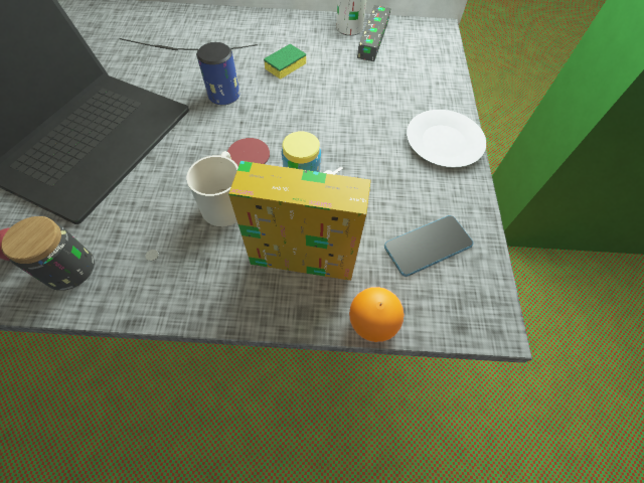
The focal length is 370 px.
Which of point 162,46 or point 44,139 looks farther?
point 162,46

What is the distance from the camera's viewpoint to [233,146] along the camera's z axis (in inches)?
31.09

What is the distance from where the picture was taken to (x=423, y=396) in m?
1.39

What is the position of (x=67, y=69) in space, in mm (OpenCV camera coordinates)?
(-547, -369, 802)

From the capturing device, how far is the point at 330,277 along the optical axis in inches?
25.53

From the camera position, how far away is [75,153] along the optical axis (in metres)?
0.76

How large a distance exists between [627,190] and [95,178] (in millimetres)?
1661

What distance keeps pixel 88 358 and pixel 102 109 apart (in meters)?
1.04

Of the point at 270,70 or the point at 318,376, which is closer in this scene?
the point at 270,70

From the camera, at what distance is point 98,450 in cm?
127.9

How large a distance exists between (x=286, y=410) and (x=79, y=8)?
1.41 metres

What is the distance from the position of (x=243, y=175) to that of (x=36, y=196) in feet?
1.57

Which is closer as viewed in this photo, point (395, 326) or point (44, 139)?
point (395, 326)

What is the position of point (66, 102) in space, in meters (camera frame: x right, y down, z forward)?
(-0.559, -0.305, 0.817)

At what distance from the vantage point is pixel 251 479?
1.25 meters

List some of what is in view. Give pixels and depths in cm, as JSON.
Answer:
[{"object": "sponge", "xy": [285, 60], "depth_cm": 89.9}, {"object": "box", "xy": [373, 33], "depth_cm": 94.6}, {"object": "jar", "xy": [47, 253], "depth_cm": 54.3}]

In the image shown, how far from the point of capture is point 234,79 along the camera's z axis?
823mm

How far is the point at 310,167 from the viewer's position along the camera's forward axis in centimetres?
65.4
